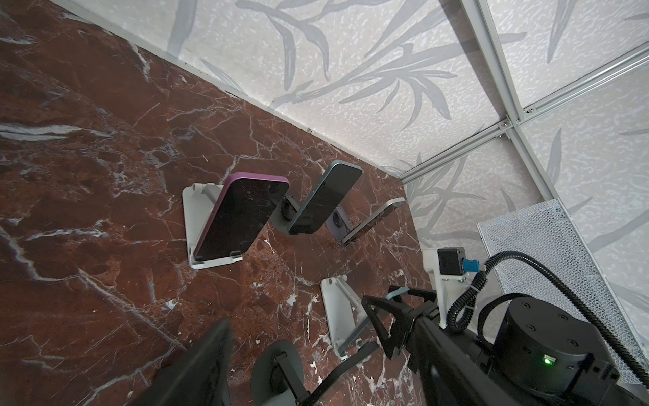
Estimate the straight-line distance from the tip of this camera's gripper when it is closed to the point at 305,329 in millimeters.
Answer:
321

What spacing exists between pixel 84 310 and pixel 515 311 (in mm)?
420

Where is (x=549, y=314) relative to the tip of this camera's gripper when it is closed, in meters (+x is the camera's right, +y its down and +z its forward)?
(0.213, 0.048, 0.120)

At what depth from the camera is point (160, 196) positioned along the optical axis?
0.991 ft

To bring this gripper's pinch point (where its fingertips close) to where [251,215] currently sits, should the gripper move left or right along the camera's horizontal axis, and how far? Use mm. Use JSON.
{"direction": "left", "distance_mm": 83}

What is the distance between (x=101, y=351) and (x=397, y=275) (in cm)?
58.9

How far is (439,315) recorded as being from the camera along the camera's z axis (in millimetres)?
290

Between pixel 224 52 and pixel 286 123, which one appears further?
pixel 286 123

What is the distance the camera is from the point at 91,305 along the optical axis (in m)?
0.226

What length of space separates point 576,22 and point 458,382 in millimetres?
743

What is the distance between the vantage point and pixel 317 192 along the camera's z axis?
1.124 ft

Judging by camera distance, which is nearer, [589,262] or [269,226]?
[269,226]

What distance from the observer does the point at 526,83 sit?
23.38 inches

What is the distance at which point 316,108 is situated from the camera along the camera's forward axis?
1.872ft

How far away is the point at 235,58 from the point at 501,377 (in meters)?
0.588

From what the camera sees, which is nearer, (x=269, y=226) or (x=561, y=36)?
(x=269, y=226)

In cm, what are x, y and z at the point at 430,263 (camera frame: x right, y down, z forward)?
(14.1, 7.6, 30.1)

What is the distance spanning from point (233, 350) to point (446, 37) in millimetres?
636

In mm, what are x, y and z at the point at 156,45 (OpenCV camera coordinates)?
(-290, -254, 394)

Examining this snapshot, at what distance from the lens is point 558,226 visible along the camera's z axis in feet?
1.780

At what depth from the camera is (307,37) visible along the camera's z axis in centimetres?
42.5

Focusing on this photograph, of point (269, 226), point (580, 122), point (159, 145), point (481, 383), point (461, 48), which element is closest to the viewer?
point (481, 383)

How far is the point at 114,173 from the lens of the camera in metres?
0.277

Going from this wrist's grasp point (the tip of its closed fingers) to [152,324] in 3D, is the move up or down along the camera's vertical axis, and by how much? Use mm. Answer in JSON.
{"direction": "down", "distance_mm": 76}

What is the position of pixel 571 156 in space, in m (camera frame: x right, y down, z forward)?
(0.659, -0.113, 0.602)

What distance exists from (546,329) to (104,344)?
1.358 ft

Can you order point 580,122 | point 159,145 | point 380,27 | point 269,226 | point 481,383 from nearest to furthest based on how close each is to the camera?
point 481,383 → point 159,145 → point 269,226 → point 380,27 → point 580,122
